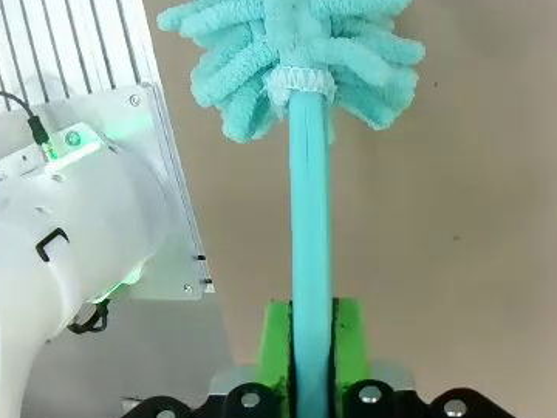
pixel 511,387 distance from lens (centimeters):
39
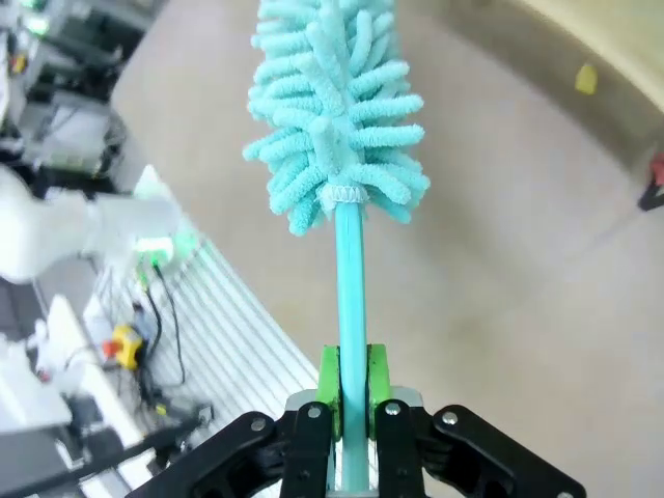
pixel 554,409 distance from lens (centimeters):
33
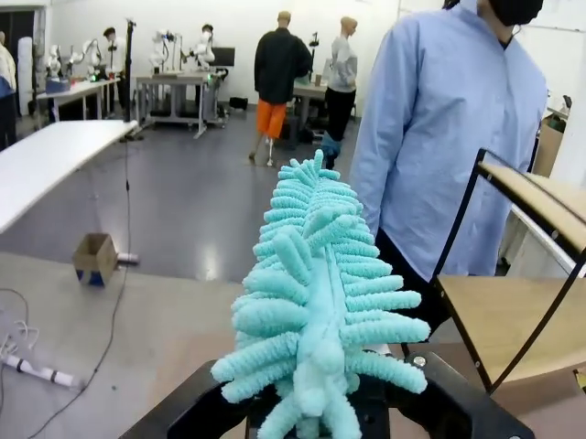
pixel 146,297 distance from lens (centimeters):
168
